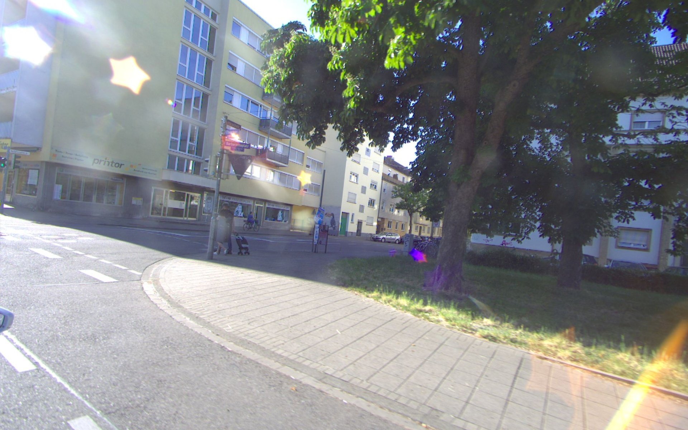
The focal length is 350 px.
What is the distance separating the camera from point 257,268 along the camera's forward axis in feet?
29.8

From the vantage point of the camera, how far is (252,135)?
35.9 metres

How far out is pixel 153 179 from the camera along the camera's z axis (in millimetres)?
27231

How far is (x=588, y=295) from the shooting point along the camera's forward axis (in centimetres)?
1150

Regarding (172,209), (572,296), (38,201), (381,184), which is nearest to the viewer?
(572,296)

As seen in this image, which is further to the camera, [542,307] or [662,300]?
[662,300]

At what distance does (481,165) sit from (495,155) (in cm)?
38

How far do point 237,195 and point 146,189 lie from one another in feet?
30.5

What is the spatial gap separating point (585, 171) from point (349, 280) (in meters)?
9.58

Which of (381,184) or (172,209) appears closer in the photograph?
(172,209)

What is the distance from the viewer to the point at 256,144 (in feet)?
120

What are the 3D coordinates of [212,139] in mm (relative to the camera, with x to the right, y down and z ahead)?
(-11892, -7293, 31627)

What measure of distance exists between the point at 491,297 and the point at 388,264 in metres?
5.12

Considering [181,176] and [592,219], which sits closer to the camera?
[592,219]

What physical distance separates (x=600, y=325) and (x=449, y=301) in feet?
9.07

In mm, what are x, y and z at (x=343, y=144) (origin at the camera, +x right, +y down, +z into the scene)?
(-65, -2555, 11732)

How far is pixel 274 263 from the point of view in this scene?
408 inches

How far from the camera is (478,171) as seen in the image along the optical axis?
7.93 meters

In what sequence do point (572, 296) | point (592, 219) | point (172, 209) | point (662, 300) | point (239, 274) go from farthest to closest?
1. point (172, 209)
2. point (662, 300)
3. point (592, 219)
4. point (572, 296)
5. point (239, 274)

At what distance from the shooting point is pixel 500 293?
9.70 meters

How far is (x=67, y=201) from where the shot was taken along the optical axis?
77.1 ft

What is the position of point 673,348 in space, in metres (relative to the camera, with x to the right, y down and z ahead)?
(5.09, 1.85, 5.50)

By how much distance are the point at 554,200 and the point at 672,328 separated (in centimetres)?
640
